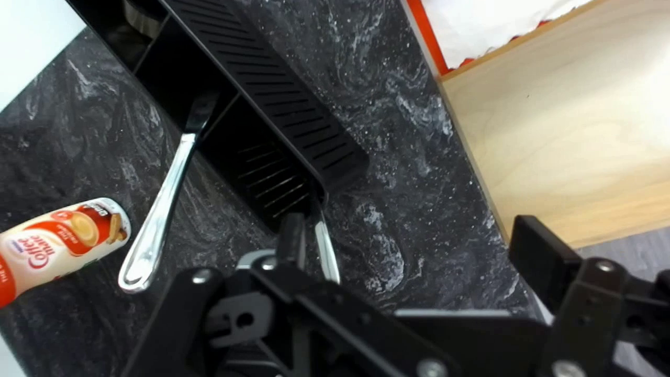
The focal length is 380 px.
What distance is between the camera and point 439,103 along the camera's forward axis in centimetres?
32.6

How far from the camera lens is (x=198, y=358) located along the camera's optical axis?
0.266 feet

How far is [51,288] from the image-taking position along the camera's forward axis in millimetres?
647

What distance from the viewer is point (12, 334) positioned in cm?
75.4

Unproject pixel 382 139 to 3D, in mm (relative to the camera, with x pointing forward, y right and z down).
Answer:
(355, 42, -46)

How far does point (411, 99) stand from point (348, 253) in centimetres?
17.3

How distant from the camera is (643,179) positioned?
0.412 meters

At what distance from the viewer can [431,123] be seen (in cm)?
33.4

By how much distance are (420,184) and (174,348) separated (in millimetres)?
299

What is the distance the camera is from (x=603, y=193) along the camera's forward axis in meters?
0.430

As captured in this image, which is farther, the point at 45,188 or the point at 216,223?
the point at 45,188

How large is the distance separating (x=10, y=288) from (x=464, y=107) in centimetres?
52.4

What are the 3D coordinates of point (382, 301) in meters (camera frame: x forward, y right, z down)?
(0.413, 0.049, 0.121)

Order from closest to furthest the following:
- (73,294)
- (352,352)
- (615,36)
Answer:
(352,352)
(615,36)
(73,294)

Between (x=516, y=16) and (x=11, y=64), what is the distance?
639mm

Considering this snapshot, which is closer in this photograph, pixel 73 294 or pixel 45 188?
pixel 45 188

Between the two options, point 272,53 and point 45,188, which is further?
point 45,188

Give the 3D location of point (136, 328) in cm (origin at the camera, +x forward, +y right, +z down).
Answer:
(58.9, -30.8, 21.3)

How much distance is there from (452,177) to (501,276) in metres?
0.106

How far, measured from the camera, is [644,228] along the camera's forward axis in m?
0.360

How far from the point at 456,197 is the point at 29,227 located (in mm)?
452

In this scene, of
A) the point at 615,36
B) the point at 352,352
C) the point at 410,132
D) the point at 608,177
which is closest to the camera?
the point at 352,352

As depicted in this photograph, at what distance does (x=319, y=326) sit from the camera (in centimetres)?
8.7
